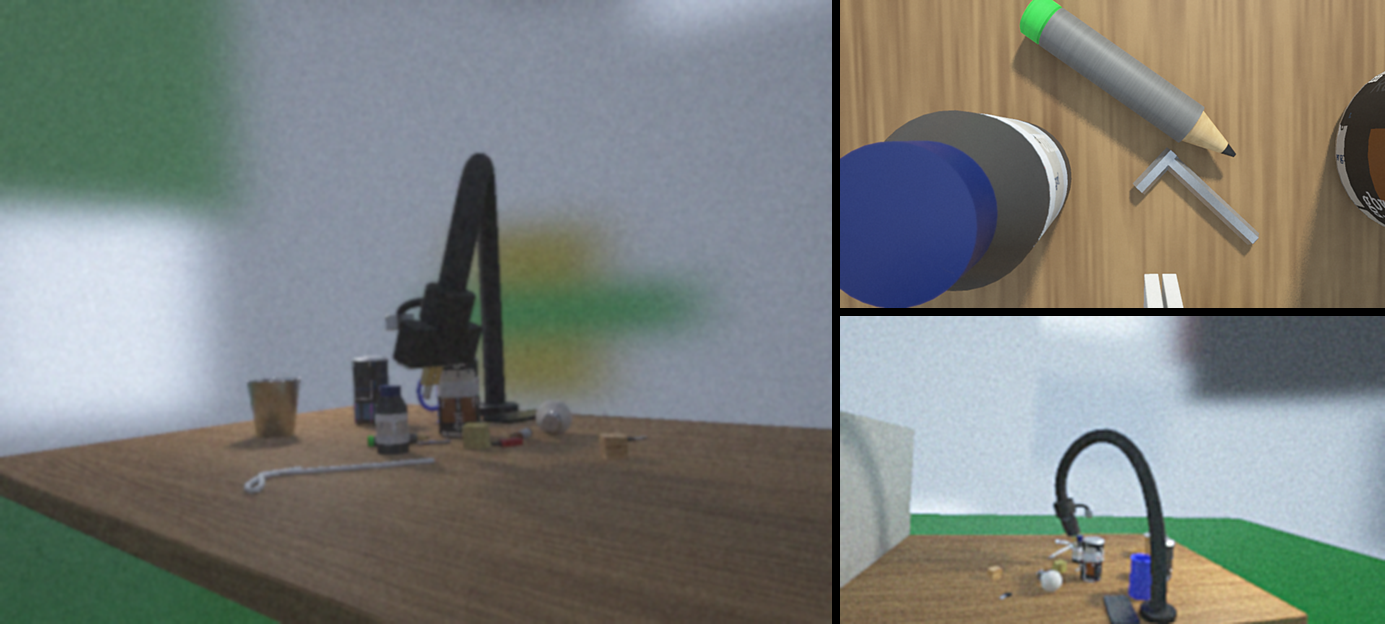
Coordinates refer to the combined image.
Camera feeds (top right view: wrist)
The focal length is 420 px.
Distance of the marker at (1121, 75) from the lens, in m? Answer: Around 0.148m.
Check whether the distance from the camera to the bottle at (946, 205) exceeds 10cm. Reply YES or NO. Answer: NO
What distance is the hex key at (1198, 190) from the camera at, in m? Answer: It's 0.160m away.
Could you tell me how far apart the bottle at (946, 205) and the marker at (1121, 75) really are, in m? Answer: They're about 0.088m apart.
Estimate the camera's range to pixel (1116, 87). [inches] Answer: The depth is 5.9in.
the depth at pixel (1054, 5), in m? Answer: The depth is 0.150m.
